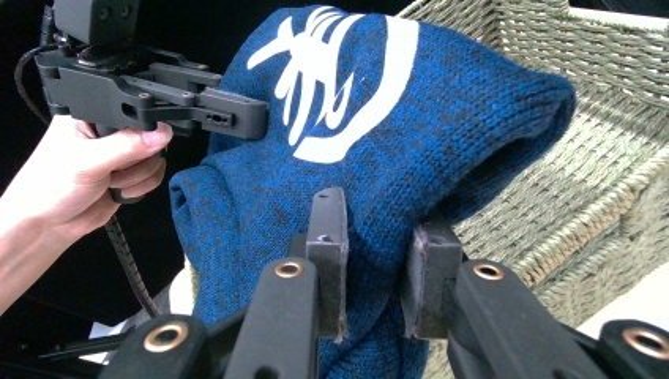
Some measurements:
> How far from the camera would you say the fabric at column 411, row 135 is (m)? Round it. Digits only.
0.08
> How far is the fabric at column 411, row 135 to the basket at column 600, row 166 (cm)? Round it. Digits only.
27
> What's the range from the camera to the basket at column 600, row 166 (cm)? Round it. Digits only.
27
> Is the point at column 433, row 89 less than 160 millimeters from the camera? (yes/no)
yes
